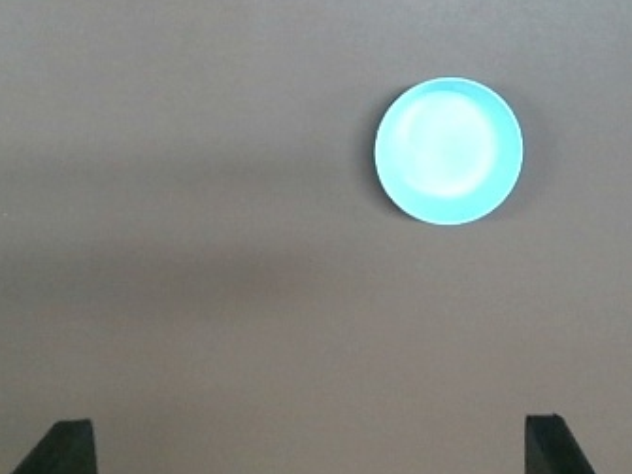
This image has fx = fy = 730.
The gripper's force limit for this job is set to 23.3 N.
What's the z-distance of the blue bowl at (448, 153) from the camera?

59.6 centimetres.

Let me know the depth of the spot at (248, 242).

65.1 centimetres.

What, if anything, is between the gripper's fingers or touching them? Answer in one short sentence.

The gripper isn't holding or touching anything.

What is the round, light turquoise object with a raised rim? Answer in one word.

Bowl

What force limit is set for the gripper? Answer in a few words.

23.3 N

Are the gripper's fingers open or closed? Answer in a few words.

The gripper is open.

